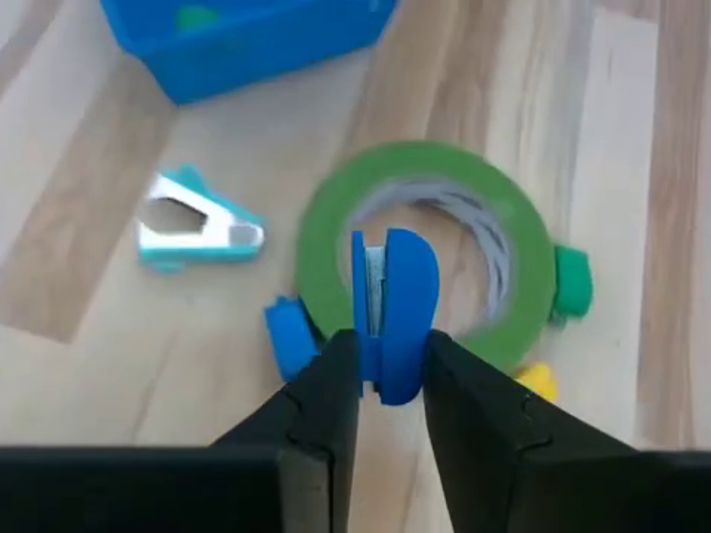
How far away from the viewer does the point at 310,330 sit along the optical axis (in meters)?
0.206

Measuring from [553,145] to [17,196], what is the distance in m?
0.285

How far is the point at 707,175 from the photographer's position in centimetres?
28.2

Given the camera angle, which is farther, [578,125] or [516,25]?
[516,25]

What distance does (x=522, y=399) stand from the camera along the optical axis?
7.3cm

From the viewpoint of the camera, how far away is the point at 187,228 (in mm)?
220

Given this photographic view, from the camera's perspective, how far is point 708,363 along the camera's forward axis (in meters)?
0.243

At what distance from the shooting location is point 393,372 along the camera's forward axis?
10.4cm

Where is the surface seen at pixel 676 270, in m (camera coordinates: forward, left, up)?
(0.259, -0.172, -0.002)

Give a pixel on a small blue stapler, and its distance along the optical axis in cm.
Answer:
[393,310], 10.5 cm

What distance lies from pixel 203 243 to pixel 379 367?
5.49 inches

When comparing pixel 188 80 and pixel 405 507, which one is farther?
pixel 188 80

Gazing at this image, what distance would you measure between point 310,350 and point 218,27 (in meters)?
0.145

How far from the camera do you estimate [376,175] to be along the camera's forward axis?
9.09 inches

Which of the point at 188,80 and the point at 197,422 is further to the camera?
the point at 188,80

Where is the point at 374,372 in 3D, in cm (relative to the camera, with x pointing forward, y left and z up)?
(10.6, -0.4, -2.3)

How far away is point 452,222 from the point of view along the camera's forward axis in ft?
0.832

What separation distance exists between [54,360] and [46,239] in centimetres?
5.9
